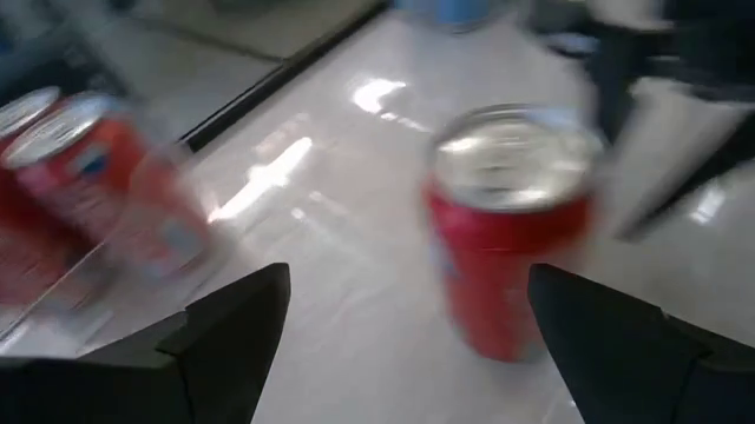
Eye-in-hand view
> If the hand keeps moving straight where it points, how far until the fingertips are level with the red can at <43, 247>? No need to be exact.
14 centimetres more.
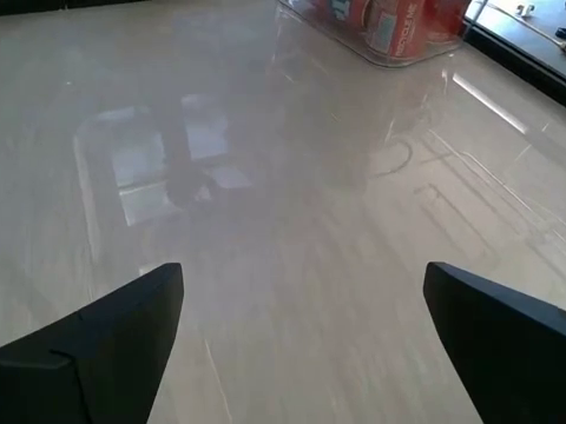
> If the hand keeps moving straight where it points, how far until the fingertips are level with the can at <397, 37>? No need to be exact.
35 centimetres more.
